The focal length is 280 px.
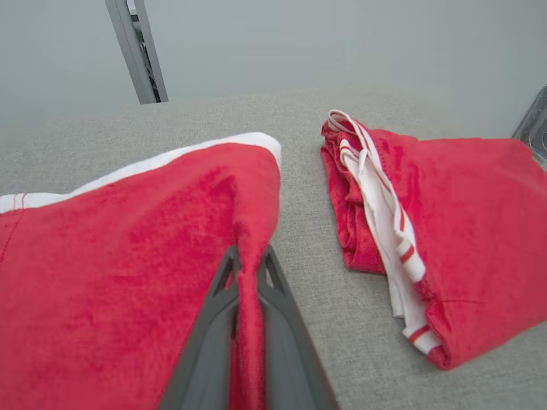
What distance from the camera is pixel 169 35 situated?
0.51 meters

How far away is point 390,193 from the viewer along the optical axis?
175 millimetres

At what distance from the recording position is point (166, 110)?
327 mm

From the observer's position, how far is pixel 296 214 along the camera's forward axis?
20.3 cm

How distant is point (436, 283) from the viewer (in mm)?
146

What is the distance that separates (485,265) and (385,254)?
0.05 metres

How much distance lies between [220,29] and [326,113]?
0.34 meters

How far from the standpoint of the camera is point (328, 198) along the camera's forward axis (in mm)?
216

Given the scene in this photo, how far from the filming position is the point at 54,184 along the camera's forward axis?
21.8 cm

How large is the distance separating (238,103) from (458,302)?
0.29 meters

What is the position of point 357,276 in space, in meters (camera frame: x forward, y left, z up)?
(0.169, -0.048, -0.042)

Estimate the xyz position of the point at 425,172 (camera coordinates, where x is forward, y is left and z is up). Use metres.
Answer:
(0.212, -0.109, 0.024)

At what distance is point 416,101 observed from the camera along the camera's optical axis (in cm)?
35.8

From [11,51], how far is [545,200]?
769 millimetres

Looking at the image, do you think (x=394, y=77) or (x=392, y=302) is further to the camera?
(x=394, y=77)

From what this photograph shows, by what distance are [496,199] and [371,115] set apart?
0.16 m

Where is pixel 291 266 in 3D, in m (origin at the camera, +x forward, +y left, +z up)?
(0.173, -0.011, -0.037)

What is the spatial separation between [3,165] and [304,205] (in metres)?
0.29

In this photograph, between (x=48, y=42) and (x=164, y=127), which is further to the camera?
(x=48, y=42)

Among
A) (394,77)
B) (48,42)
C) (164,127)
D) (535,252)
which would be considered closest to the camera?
(535,252)

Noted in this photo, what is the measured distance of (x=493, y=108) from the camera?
0.73 metres

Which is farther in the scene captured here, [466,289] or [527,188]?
[527,188]

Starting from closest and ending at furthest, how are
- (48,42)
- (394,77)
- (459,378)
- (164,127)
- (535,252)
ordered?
(459,378), (535,252), (164,127), (48,42), (394,77)
